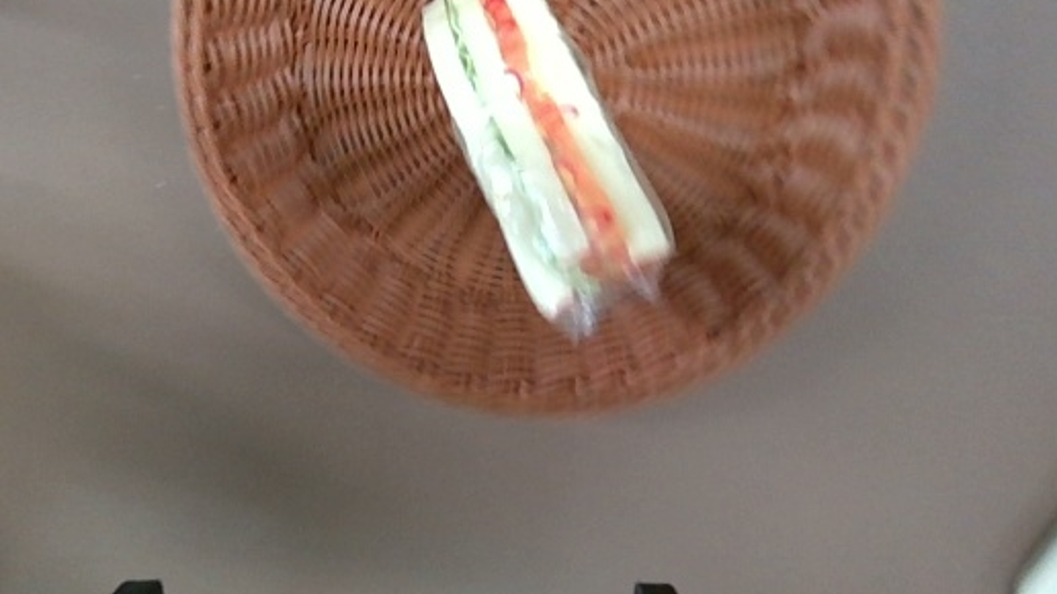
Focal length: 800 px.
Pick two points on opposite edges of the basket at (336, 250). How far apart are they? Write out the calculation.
True span ~ 29.0 cm
Opposite edges: (187, 126), (920, 126)
Span in the image = 920 - 187 = 733 px
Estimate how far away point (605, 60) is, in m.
0.337
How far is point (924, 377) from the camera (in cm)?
37.9
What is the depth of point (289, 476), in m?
0.456
